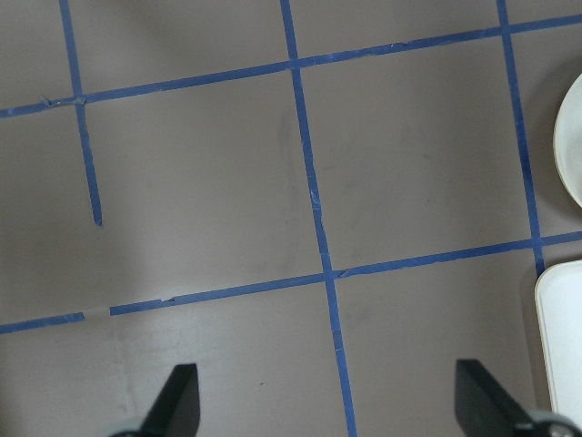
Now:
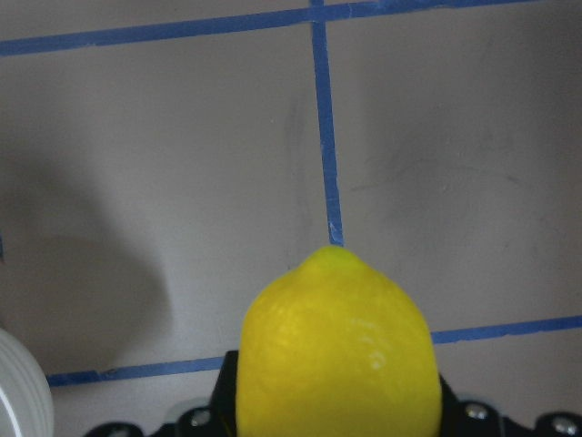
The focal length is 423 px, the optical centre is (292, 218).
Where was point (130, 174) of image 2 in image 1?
[183, 166]
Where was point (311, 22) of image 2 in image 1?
[291, 69]
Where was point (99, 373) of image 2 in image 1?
[163, 301]
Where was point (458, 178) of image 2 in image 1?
[391, 158]
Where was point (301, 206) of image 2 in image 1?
[291, 181]
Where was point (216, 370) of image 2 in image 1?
[241, 296]
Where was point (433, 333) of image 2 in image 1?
[385, 263]
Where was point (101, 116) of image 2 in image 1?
[165, 132]
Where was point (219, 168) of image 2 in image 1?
[239, 160]
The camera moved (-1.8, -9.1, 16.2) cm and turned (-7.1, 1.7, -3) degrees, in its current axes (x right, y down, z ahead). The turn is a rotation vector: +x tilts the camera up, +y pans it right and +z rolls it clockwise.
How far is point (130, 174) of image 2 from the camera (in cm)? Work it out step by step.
Same point in image 1: (183, 166)
Lens distortion: small
With the camera's turn undone = (183, 166) rotated by (7.1, -1.7, 3) degrees = (171, 105)
Shift in y = 105 − 174 = -69 px
Pixels from centre = 105 − 218 = -113 px
Depth = (focal length × move down − pixels from centre × move ahead) ÷ shift = (423 × (-9.1) − (-113) × 16.2) ÷ (-69) = (-3849.3 − (-1830.6)) ÷ (-69) = -2018.7 ÷ (-69) = 29.3 cm
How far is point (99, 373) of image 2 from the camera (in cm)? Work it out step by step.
Same point in image 1: (163, 301)
Lens distortion: small
With the camera's turn undone = (163, 301) rotated by (7.1, -1.7, 3) degrees = (148, 241)
Shift in y = 241 − 373 = -132 px
Pixels from centre = 241 − 218 = 23 px
Depth = (focal length × move down − pixels from centre × move ahead) ÷ shift = (423 × (-9.1) − 23 × 16.2) ÷ (-132) = (-3849.3 − 372.6) ÷ (-132) = -4221.9 ÷ (-132) = 32.0 cm
